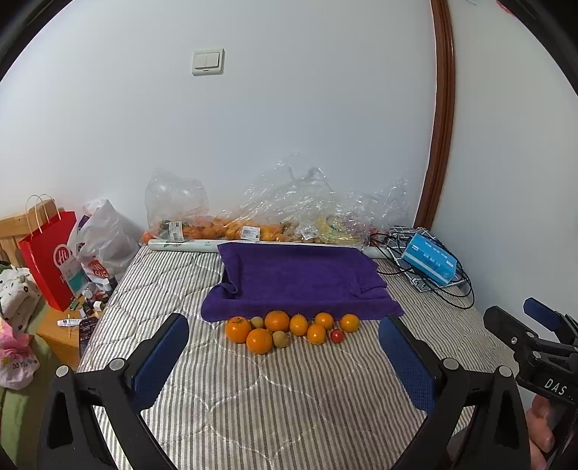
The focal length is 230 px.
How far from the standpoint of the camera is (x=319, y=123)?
0.614 meters

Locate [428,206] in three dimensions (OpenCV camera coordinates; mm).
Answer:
(538, -118, 761)

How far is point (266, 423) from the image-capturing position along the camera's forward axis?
219mm

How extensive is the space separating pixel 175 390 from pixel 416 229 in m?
0.867

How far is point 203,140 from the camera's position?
1.906 ft

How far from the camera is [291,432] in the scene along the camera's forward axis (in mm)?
209

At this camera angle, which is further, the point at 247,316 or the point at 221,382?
the point at 247,316

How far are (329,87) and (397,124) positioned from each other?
0.854 feet

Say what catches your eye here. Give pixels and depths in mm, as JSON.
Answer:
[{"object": "striped cover", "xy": [288, 408], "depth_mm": 242}, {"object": "purple towel", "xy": [299, 282], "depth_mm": 490}]

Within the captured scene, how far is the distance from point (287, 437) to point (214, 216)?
613 mm

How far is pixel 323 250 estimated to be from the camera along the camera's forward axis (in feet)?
1.889

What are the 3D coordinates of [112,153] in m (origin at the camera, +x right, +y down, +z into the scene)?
(-0.553, -0.271, 0.528)

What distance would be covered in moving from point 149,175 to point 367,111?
701mm

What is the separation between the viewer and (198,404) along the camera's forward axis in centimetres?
22.6

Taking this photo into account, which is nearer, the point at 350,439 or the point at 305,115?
the point at 350,439

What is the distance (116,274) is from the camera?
54.2 centimetres

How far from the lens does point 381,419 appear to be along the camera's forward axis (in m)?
0.223

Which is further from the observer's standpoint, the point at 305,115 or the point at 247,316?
the point at 305,115
